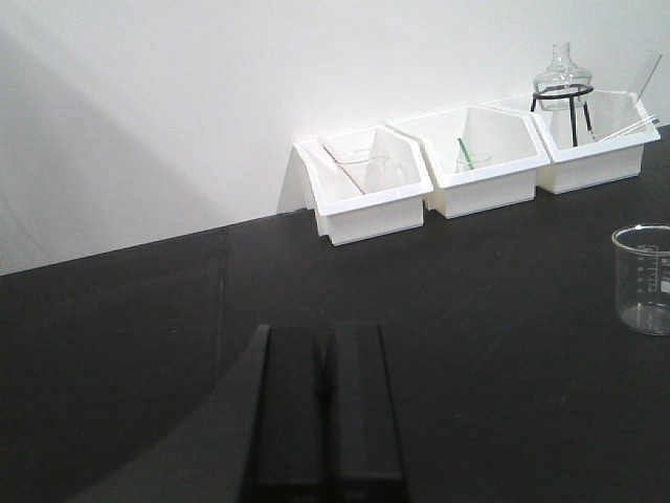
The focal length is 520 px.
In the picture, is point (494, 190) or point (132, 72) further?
point (132, 72)

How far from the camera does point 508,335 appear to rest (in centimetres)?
45.2

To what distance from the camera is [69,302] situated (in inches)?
27.43

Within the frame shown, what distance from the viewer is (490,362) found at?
42.2 cm

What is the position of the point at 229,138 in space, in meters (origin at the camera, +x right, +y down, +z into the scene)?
(-0.154, -0.147, 0.848)

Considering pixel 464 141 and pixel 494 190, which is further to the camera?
pixel 464 141

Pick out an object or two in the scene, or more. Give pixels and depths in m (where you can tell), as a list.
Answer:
- black tabletop (158, 315): 0.609 m
- beaker (641, 277)

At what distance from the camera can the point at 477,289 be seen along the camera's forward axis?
21.01 inches

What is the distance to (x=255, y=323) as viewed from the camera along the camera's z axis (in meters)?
0.551

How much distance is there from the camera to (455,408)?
0.381 metres

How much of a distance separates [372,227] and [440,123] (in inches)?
11.05

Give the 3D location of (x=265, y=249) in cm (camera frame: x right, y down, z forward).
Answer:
(-8.4, 3.1, 74.4)

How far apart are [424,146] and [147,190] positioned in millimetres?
453

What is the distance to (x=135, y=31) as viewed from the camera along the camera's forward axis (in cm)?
77.5

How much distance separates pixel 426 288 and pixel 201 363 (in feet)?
0.795

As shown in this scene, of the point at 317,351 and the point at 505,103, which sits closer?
the point at 317,351

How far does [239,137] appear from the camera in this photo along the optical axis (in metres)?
0.850

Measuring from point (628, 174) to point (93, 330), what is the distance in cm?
73.9
